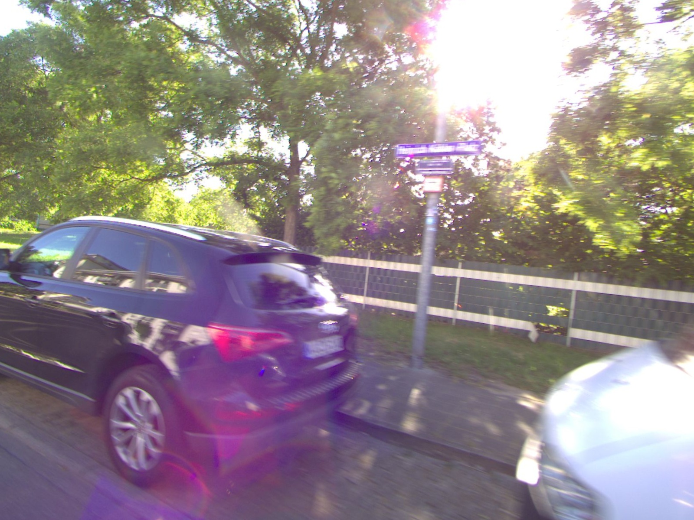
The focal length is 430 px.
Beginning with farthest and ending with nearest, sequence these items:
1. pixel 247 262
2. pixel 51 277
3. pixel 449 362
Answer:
1. pixel 449 362
2. pixel 51 277
3. pixel 247 262

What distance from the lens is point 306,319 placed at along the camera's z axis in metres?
2.80

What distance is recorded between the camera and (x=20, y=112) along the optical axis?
1350cm

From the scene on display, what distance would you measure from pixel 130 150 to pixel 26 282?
6737 mm

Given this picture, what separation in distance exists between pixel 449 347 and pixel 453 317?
3678 millimetres

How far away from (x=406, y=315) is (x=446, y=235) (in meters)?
2.28

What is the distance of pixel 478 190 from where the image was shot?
1207 cm

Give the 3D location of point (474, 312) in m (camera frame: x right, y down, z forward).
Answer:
(3.11, 1.23, 10.49)

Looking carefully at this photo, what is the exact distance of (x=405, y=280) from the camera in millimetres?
11389

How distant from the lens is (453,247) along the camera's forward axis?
35.3 feet

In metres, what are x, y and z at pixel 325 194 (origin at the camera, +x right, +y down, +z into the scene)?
(-0.32, -0.94, 6.44)

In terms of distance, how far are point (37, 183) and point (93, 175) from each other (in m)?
3.98

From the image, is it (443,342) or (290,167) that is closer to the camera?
(443,342)

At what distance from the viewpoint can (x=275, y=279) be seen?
4.00 meters

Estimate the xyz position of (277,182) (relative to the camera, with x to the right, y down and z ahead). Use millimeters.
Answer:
(-1786, -1921, 11074)

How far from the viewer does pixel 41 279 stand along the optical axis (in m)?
3.32

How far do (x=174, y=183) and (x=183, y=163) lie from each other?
2.02 feet

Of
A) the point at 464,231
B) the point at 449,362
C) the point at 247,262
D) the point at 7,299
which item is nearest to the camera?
the point at 247,262

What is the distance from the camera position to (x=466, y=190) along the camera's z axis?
11.3m

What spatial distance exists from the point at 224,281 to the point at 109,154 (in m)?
8.47

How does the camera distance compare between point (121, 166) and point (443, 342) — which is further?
point (121, 166)

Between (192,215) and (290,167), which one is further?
(192,215)

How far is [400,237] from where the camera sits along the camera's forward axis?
11713 millimetres
